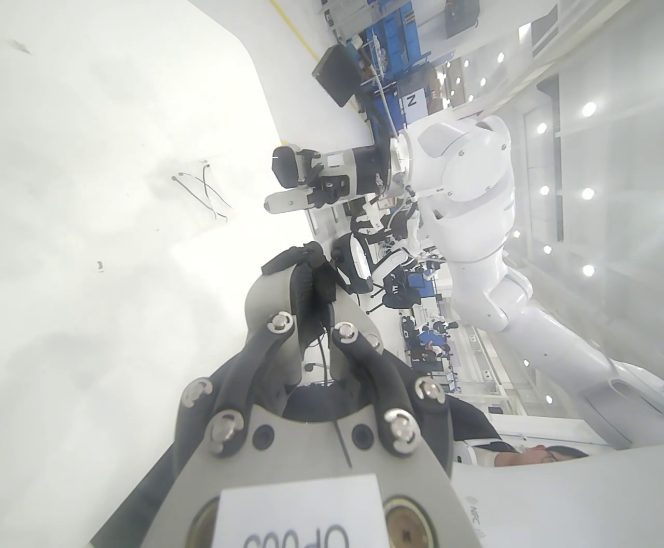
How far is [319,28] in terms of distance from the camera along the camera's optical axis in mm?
3598

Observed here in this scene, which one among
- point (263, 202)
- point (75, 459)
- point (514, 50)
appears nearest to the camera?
point (75, 459)

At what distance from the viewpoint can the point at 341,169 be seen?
0.880 feet

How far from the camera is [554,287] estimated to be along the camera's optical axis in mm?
4744

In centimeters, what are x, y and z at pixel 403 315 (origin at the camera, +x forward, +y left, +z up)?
(526.7, -191.5, -97.8)

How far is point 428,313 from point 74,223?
556.5 centimetres

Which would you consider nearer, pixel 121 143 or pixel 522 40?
pixel 121 143

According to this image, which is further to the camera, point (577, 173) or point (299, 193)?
point (577, 173)

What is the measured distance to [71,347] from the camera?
211 millimetres

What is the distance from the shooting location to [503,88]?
190.29 inches

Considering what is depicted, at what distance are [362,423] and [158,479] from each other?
32.7cm

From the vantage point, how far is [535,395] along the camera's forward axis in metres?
4.444

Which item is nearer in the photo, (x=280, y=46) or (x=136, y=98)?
(x=136, y=98)

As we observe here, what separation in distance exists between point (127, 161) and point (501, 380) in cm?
632.1

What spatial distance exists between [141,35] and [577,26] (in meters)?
6.609

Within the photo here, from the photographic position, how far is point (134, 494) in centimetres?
23.4

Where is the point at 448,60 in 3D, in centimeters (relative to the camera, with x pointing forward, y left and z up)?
(460.0, -256.7, 420.9)

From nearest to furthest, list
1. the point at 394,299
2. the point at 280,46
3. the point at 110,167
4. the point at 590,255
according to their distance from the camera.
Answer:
the point at 110,167, the point at 280,46, the point at 394,299, the point at 590,255

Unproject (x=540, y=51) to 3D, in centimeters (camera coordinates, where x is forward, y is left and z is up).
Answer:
(410.1, -392.8, 391.2)

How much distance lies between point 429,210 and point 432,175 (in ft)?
0.240

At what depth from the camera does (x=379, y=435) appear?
6.1cm

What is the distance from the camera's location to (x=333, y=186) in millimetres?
270

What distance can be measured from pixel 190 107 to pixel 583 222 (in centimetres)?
632.2
